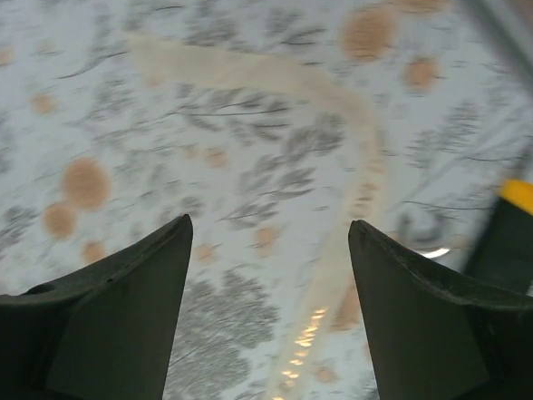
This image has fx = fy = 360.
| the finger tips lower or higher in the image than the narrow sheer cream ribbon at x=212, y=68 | lower |
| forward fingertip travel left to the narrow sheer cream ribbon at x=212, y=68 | 121 millimetres |
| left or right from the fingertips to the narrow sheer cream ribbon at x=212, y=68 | left |
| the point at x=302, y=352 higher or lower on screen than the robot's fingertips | lower |
